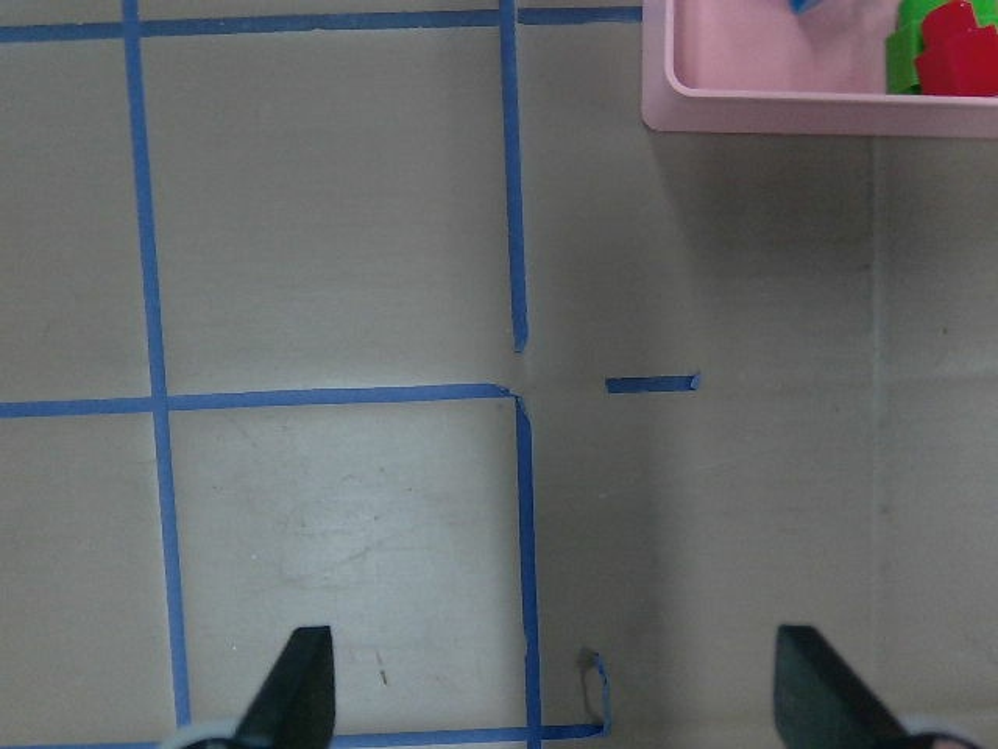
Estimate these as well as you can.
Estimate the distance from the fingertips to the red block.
43.0 centimeters
